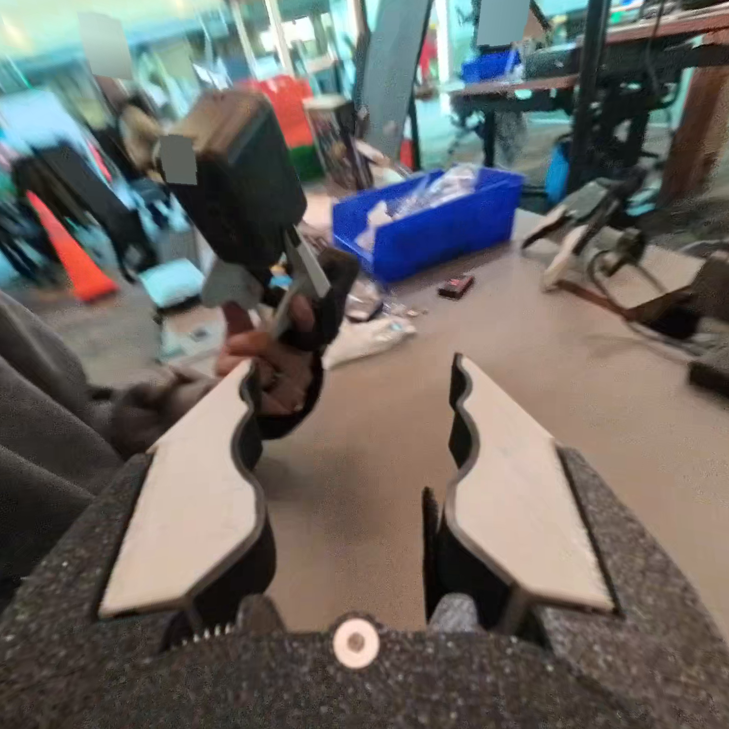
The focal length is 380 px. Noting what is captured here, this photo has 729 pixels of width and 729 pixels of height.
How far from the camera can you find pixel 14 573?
8.14 inches

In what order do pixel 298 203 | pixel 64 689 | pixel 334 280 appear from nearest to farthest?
pixel 64 689 → pixel 298 203 → pixel 334 280

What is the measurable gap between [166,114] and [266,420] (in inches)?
174.98

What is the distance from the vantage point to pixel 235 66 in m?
4.468

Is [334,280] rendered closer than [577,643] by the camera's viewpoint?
No

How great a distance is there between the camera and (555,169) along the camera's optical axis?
2.601 metres

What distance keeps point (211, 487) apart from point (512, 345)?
1.504ft

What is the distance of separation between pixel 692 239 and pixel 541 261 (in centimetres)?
195.9

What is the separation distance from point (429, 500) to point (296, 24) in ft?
18.243

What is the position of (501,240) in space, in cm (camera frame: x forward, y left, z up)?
(73.1, -25.1, 22.1)

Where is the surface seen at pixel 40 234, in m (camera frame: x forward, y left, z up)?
(3.517, 2.878, 1.131)

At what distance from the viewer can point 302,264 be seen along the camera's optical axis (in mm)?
258

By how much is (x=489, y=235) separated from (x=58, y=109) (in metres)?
5.146

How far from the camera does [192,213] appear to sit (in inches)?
8.85

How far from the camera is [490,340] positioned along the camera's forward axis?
0.496 metres

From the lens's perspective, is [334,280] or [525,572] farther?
[334,280]

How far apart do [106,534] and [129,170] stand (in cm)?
426.5

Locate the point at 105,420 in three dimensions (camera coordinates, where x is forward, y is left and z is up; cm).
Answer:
(35.0, 23.9, -5.4)

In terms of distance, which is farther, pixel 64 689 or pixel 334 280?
pixel 334 280

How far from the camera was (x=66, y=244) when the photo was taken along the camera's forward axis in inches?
116.20

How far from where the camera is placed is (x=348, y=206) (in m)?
0.785

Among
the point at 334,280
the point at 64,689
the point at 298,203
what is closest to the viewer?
the point at 64,689

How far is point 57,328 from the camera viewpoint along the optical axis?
275.1 centimetres
